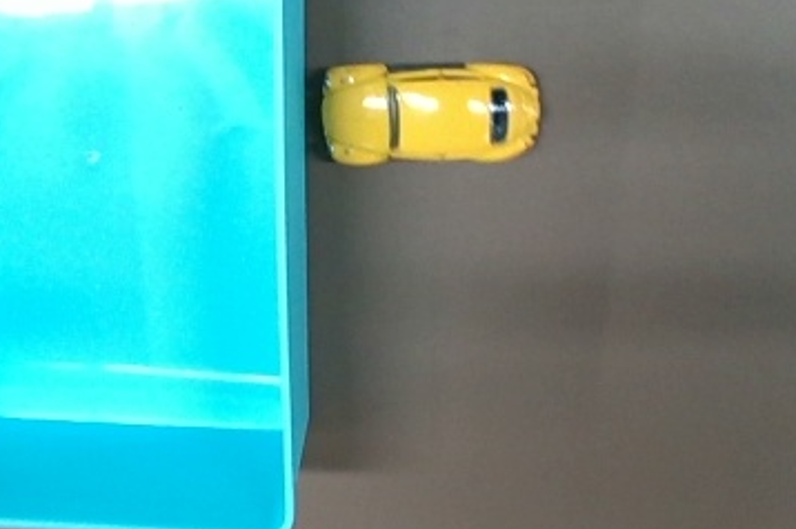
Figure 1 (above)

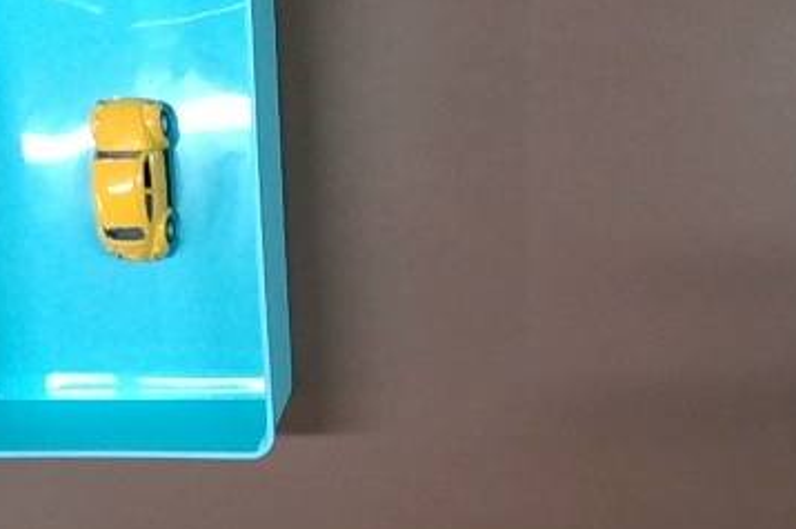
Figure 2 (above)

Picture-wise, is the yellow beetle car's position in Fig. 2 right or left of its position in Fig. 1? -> left
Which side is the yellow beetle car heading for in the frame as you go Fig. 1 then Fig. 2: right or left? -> left
